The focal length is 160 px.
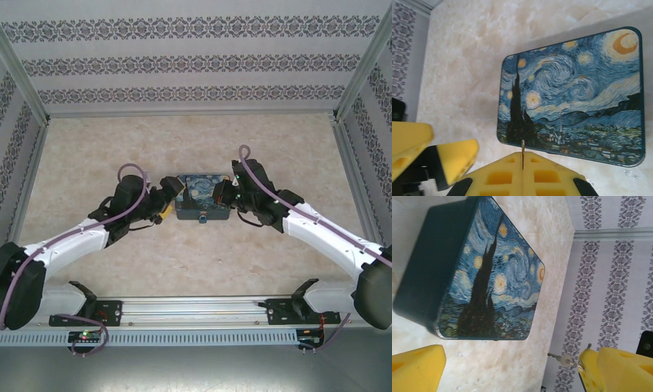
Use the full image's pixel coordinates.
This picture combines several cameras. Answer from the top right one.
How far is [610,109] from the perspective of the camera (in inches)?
5.87

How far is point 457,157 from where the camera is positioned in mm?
214

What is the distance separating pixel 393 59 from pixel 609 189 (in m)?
0.762

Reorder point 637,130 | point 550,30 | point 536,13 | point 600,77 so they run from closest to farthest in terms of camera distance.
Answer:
point 637,130, point 600,77, point 550,30, point 536,13

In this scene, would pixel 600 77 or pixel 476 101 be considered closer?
pixel 600 77

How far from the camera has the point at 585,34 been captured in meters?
0.250

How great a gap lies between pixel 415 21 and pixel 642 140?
0.832 metres

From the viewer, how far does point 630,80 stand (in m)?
0.142

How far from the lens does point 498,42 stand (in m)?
0.371

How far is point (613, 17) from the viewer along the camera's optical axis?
0.750ft

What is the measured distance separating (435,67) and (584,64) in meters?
0.537

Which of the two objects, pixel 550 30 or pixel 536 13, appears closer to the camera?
pixel 550 30

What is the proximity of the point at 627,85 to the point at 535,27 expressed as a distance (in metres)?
0.222

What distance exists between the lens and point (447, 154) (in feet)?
0.710

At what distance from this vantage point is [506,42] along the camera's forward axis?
1.168 feet

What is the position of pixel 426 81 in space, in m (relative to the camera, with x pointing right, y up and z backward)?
(-0.352, 0.067, -0.584)

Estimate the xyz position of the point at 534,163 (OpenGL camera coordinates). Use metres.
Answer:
(0.005, -0.030, -0.076)
